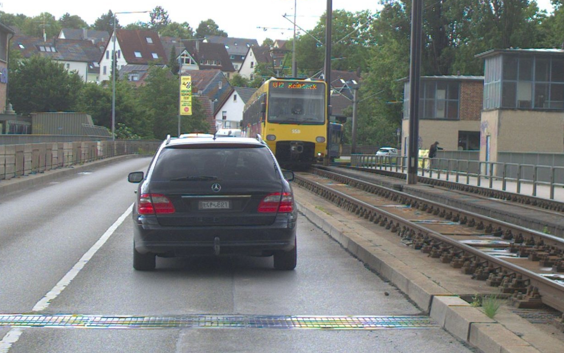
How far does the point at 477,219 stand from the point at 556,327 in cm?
1408

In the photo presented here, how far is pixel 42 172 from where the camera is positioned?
46.2 meters

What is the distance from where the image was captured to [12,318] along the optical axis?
40.9ft

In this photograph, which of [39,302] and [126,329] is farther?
[39,302]

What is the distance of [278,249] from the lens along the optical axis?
1583 centimetres

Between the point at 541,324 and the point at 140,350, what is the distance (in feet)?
9.40

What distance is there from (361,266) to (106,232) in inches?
249

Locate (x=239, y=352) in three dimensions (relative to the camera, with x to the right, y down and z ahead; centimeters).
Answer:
(-29, 120, 1081)

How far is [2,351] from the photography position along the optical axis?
10.4 m

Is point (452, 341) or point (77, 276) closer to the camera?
point (452, 341)

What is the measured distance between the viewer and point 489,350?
35.0 feet

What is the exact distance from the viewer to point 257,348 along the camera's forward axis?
35.6 ft

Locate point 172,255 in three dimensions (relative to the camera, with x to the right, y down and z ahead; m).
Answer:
(-1.14, 0.81, 16.13)

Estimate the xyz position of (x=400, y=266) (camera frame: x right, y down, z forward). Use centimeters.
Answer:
(122, 92, 1617)

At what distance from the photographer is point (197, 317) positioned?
1277cm

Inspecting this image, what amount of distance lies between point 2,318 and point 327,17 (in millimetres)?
55367

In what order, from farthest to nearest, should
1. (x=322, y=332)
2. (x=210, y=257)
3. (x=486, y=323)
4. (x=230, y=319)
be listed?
1. (x=210, y=257)
2. (x=230, y=319)
3. (x=322, y=332)
4. (x=486, y=323)

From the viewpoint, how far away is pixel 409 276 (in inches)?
590

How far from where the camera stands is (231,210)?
15.8 metres

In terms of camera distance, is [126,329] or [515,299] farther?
[515,299]

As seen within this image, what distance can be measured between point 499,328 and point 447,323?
1771 millimetres

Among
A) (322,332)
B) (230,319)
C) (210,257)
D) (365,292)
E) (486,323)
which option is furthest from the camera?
(210,257)

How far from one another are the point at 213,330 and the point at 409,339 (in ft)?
4.96
